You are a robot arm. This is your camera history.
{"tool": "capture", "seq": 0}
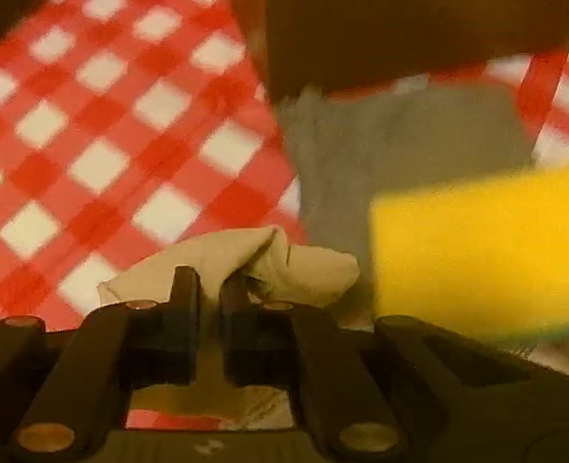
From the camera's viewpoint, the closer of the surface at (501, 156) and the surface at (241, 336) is the surface at (241, 336).
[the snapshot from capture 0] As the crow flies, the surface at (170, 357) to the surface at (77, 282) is 7.1 inches.
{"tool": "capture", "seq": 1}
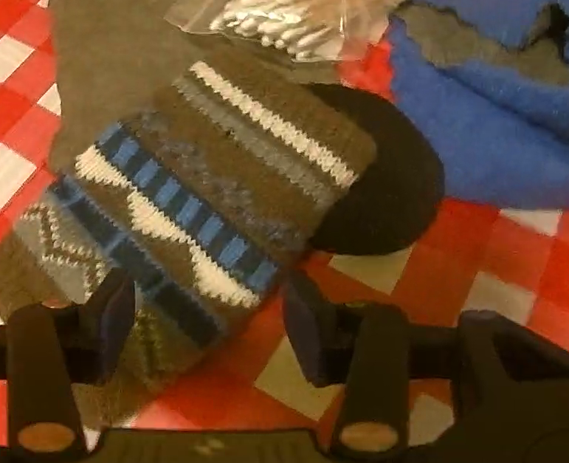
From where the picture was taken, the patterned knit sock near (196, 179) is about 7.7 inches away.
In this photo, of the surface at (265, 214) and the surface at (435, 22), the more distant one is the surface at (435, 22).
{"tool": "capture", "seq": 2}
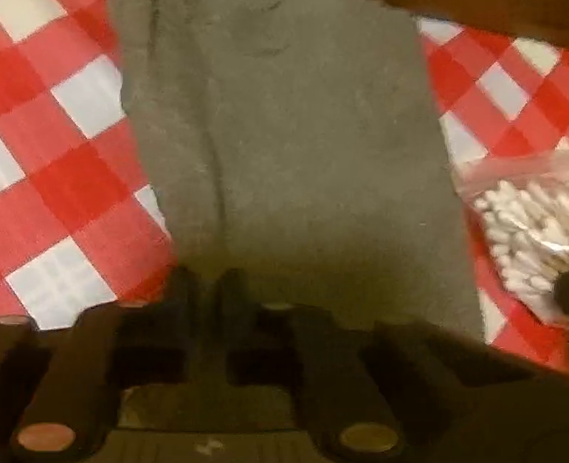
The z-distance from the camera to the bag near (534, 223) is 7.9 inches.
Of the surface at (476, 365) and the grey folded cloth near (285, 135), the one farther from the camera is the grey folded cloth near (285, 135).
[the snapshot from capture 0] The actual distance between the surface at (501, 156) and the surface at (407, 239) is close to 4.0 inches.
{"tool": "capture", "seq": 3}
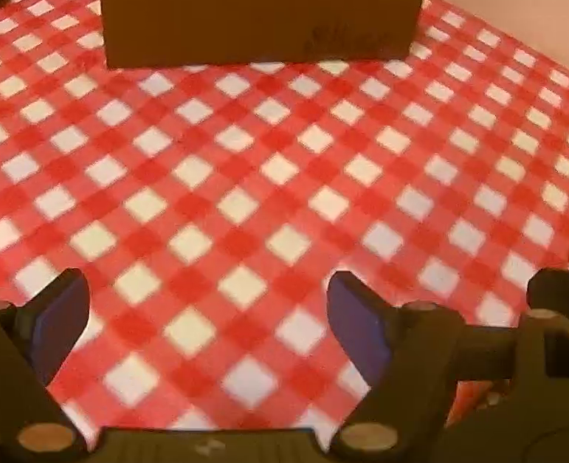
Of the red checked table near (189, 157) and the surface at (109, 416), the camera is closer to the surface at (109, 416).
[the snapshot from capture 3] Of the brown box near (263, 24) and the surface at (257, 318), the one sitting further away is the brown box near (263, 24).
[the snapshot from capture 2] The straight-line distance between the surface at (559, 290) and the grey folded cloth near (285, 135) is 4.9 inches.
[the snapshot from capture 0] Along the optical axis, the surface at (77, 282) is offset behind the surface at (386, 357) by 6.6 inches.
